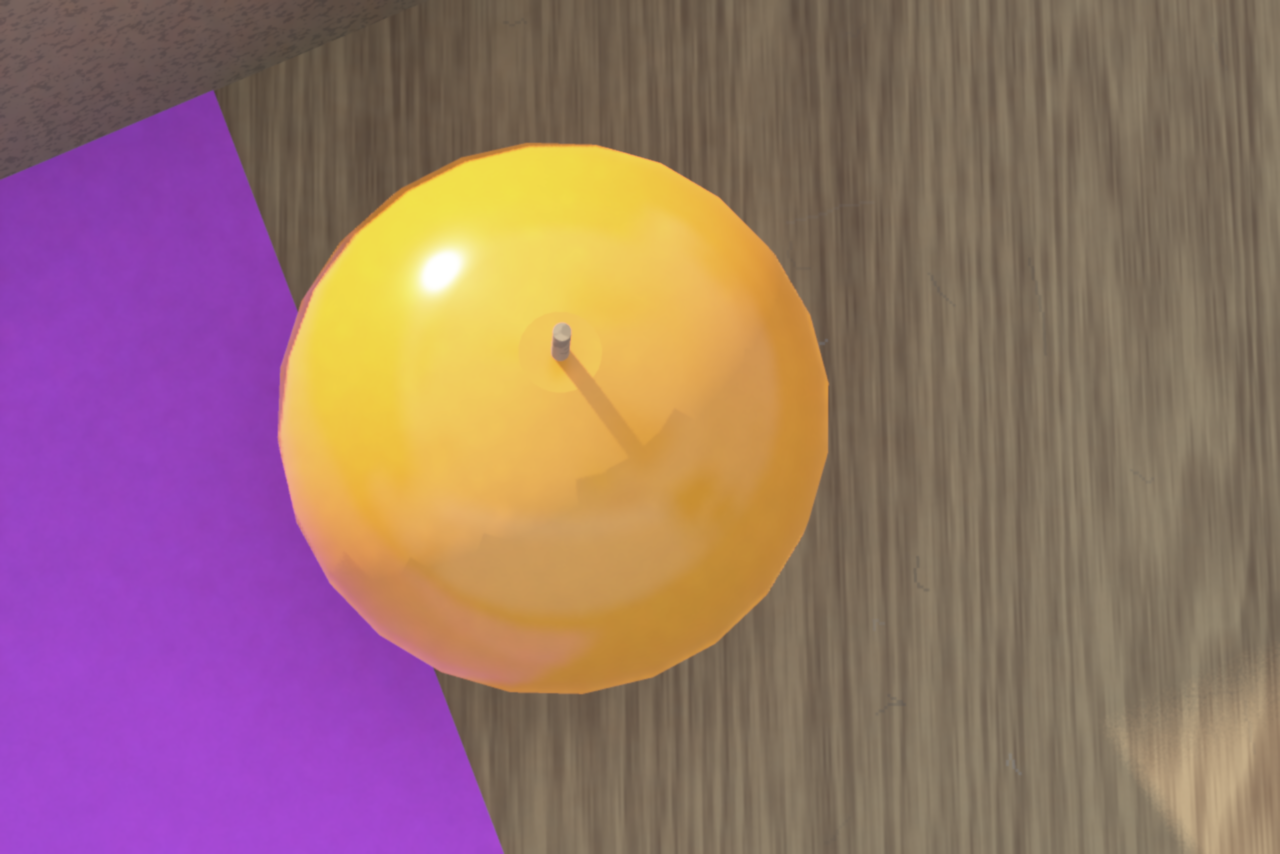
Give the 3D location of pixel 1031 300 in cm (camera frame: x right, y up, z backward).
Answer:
(6.0, 1.9, -63.4)

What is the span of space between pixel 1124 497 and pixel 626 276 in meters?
0.106

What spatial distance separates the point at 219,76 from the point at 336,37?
20 millimetres

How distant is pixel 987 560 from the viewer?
62.4cm

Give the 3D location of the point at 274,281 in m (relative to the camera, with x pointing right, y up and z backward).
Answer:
(-0.055, 0.022, -0.629)

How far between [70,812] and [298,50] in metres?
0.122

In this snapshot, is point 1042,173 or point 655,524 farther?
point 1042,173

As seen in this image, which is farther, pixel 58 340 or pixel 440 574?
pixel 58 340

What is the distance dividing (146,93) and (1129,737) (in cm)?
17.6

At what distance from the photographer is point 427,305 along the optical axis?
0.558 m

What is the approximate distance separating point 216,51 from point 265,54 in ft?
0.041

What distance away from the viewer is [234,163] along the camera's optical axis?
633 mm

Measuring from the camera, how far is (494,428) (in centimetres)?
55.2

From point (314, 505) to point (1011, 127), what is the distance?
0.136 meters

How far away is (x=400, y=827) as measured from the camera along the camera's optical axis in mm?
610

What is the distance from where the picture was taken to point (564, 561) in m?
0.556

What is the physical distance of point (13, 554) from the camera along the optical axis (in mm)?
617

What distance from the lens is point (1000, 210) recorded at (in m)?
0.638

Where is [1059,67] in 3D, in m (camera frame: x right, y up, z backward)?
(0.065, 0.056, -0.644)

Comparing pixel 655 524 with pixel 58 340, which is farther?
pixel 58 340

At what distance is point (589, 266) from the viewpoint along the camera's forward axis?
558 mm
